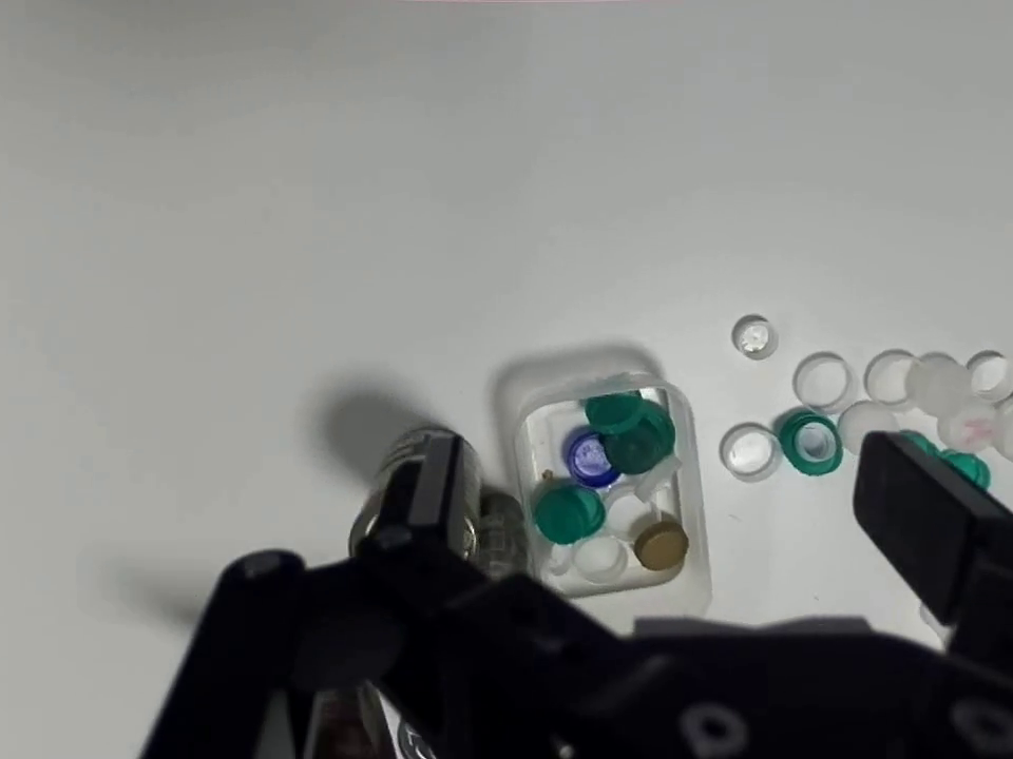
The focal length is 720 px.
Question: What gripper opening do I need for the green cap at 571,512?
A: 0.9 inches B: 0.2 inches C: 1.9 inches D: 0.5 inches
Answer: C

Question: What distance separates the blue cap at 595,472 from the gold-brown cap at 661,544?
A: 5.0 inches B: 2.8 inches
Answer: B

